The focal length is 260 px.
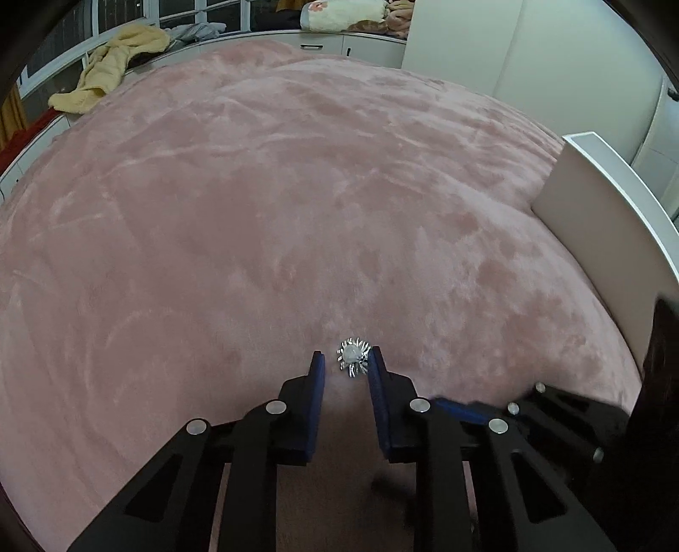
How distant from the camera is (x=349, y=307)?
13.2 cm

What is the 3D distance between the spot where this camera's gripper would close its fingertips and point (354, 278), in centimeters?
4.4

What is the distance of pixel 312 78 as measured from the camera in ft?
0.947

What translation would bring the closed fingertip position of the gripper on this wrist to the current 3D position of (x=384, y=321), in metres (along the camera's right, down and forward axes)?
(0.022, -0.020, 0.000)

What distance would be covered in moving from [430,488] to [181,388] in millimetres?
111

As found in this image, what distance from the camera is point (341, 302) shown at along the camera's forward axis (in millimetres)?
133

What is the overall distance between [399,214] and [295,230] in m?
0.070

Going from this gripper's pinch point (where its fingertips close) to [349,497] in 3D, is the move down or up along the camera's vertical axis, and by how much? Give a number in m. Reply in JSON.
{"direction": "down", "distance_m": 0.056}

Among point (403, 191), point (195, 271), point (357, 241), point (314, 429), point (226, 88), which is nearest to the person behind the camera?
point (314, 429)

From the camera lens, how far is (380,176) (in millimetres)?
184

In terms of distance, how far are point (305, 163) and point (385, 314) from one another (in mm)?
130

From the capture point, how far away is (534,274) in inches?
6.19

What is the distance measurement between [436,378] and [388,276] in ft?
0.198

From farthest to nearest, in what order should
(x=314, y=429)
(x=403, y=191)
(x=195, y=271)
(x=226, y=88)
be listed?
(x=226, y=88)
(x=403, y=191)
(x=195, y=271)
(x=314, y=429)

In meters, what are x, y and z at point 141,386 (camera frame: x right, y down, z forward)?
(-0.100, 0.047, 0.095)

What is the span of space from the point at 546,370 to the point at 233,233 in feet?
0.697

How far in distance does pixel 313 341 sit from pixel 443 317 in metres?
0.071

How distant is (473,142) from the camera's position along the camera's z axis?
244 mm

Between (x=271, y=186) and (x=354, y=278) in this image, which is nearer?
(x=354, y=278)

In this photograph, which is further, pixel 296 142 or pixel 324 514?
pixel 296 142

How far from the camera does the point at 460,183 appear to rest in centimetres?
19.9

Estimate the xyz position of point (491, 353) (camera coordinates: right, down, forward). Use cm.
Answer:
(8.5, 3.5, 12.8)

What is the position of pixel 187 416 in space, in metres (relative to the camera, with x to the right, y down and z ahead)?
(-0.071, 0.057, 0.095)

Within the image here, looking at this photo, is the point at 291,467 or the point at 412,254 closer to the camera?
the point at 291,467

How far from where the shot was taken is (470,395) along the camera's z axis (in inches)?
4.59

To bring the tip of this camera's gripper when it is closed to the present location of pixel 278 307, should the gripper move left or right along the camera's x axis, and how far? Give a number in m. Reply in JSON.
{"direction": "left", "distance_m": 0.031}

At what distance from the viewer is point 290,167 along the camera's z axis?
176 mm
